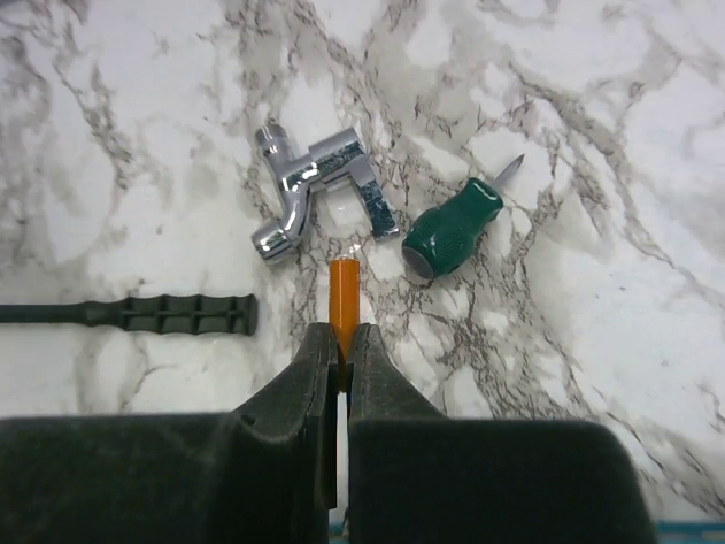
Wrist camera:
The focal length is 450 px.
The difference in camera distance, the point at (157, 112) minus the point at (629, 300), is 2.1 inches.
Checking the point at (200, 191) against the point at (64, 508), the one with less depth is the point at (64, 508).
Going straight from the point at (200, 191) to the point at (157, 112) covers 2.7 inches.
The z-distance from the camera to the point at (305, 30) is 12.2 inches.
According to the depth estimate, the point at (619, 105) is 11.0 inches from the camera.
